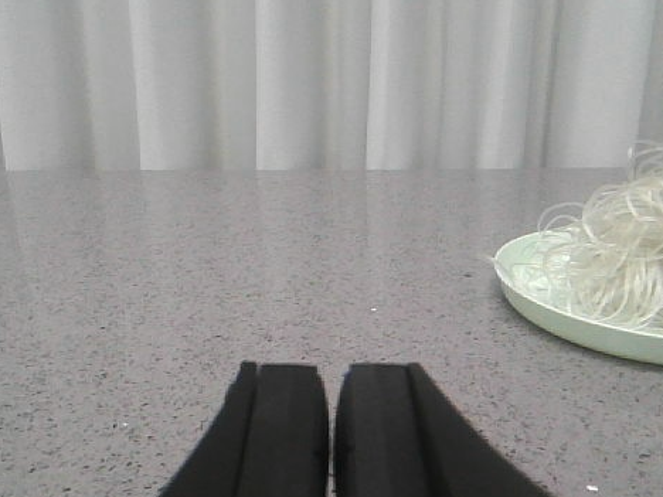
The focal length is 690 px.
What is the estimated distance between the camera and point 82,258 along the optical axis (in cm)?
51.1

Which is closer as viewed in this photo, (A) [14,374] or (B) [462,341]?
(A) [14,374]

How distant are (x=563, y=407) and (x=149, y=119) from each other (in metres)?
0.596

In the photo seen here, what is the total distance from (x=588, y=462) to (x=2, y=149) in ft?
2.409

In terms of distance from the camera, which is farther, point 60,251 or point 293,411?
point 60,251

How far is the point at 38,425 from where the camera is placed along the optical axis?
30.3 cm

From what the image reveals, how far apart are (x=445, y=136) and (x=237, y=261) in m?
0.407

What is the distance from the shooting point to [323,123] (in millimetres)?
798

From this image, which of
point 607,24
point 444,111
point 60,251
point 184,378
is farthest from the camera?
point 444,111

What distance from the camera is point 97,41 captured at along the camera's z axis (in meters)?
0.762

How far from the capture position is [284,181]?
0.738 meters

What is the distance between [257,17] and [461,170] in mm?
277

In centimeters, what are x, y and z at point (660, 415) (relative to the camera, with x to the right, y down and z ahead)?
(14.5, 7.4, 30.8)

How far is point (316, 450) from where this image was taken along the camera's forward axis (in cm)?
9.1

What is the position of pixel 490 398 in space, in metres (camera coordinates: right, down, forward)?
(0.074, 0.069, 0.322)

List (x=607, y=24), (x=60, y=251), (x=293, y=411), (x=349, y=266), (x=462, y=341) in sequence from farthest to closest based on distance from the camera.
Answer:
(x=607, y=24) > (x=60, y=251) > (x=349, y=266) > (x=462, y=341) > (x=293, y=411)

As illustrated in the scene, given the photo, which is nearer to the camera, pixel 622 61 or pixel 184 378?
pixel 184 378

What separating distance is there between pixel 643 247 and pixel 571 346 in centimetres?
6.7

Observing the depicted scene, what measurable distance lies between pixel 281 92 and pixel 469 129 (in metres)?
0.221

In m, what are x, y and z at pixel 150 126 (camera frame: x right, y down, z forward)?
(-0.202, -0.137, 0.781)

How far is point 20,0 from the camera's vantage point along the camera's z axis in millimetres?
733

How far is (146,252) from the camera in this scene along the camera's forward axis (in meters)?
0.520

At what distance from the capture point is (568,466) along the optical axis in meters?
0.274
